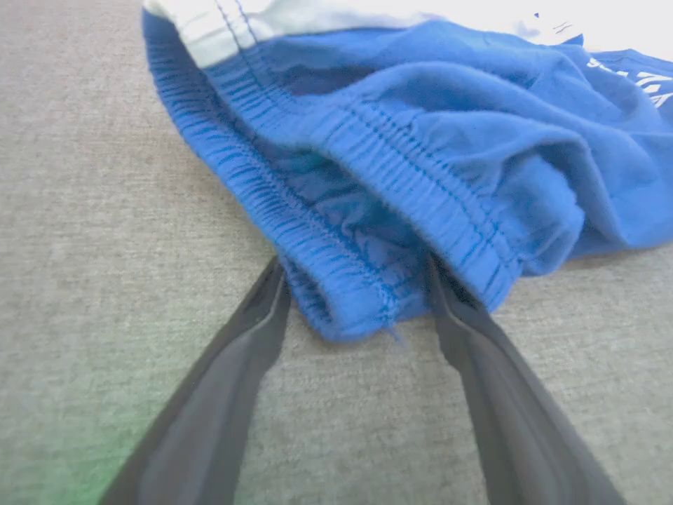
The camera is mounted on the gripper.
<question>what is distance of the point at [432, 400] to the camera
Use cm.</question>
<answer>9 centimeters</answer>
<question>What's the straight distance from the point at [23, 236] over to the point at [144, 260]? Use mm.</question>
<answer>35 millimeters</answer>
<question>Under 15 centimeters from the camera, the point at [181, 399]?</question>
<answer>yep</answer>
